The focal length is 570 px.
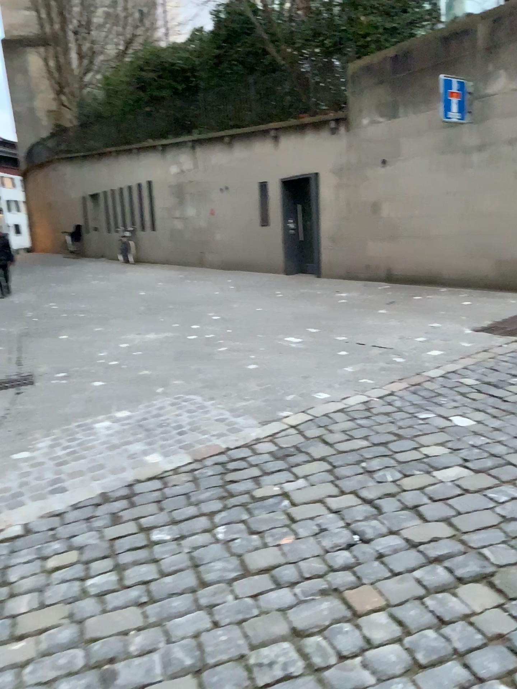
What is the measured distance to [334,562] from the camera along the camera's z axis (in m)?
2.19

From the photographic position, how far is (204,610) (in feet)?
6.55

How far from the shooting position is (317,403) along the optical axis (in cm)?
399

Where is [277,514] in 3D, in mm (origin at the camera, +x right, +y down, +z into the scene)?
(90, 801, 2586)

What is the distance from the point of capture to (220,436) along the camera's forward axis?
140 inches

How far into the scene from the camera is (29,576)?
2.31m

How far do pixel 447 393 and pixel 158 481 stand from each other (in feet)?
6.89

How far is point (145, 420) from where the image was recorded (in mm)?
3957

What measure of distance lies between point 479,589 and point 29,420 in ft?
10.9

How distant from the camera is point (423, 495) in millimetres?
2609

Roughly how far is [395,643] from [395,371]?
2924 mm

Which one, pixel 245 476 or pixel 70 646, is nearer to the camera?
pixel 70 646

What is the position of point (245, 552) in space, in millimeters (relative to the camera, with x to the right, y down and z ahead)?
(-50, 870, 2318)

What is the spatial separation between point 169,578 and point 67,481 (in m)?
1.19

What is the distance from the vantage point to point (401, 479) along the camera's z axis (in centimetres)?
279

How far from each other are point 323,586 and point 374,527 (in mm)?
435

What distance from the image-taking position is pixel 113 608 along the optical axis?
6.76ft

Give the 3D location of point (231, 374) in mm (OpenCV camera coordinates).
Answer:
(-217, 314, 4824)

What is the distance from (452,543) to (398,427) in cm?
125
